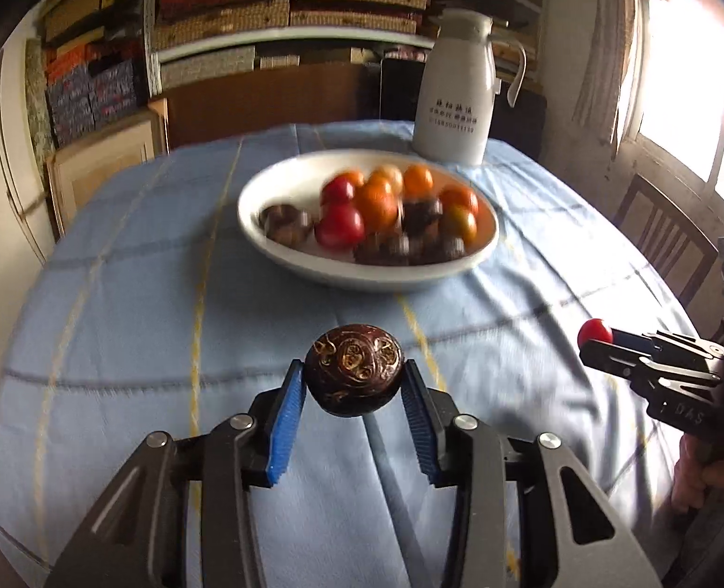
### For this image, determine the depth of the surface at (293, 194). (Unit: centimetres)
31.1 centimetres, roughly.

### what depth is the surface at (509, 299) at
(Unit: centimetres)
Roughly 23.3 centimetres from the viewpoint.

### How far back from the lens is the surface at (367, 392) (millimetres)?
That's 104 millimetres.

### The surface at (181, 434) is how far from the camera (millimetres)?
134 millimetres from the camera.

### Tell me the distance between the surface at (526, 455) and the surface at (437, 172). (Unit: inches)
About 13.5 inches, straight-line.

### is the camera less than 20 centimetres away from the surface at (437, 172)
No.

